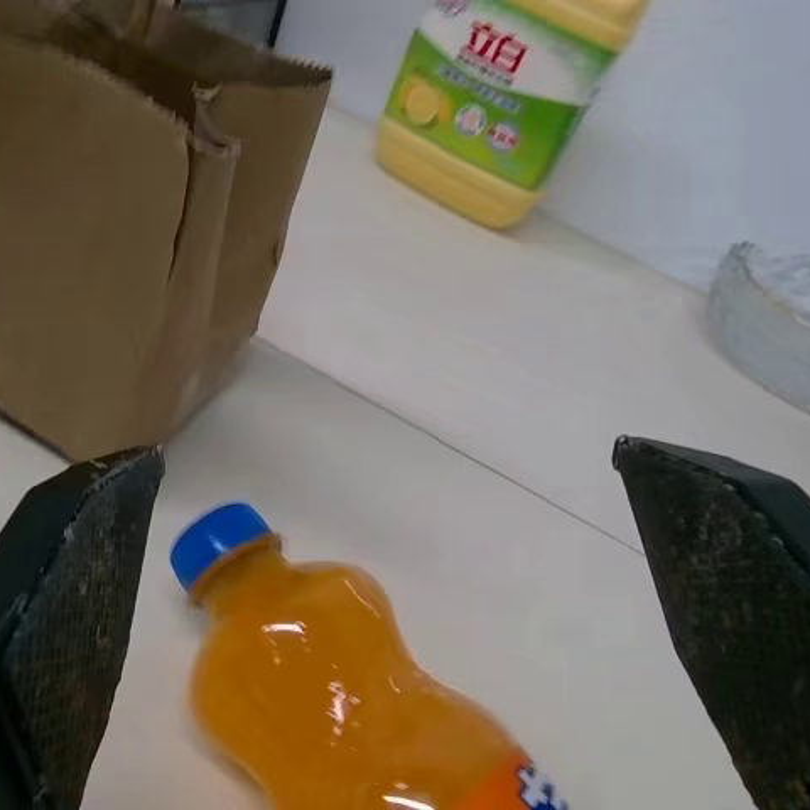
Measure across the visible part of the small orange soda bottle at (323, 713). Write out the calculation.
Physical size: about 4.8 cm
Edges: (250, 778), (404, 644)
Size in pixels = sqrt((404 - 250)^2 + (778 - 644)^2) = 204 px
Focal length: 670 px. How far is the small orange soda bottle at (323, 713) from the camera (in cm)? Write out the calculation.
Distance = focal length * physical size / size in pixels = 670 * 4.8 / 204 = 15.8 cm
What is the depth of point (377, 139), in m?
0.543
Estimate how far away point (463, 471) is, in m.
0.289
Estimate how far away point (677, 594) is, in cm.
8.5
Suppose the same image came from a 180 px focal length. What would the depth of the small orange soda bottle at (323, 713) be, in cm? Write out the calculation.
Distance = focal length * physical size / size in pixels = 180 * 4.8 / 204 = 4.2 cm
